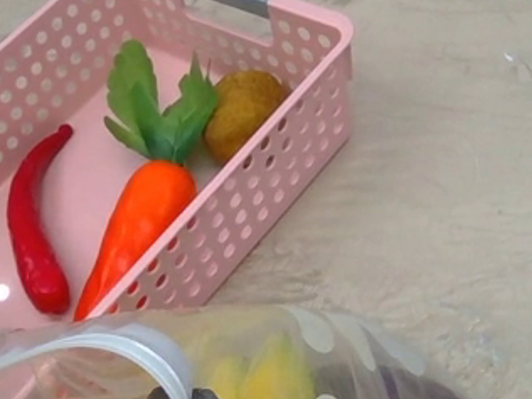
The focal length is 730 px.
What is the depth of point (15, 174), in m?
0.50
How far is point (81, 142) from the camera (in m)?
0.52
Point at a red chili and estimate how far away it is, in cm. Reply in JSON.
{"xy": [31, 233], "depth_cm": 45.1}
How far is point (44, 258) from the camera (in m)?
0.43
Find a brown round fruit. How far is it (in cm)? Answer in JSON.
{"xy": [246, 108], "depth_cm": 43.5}
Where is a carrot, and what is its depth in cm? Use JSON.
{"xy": [135, 216], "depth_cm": 42.0}
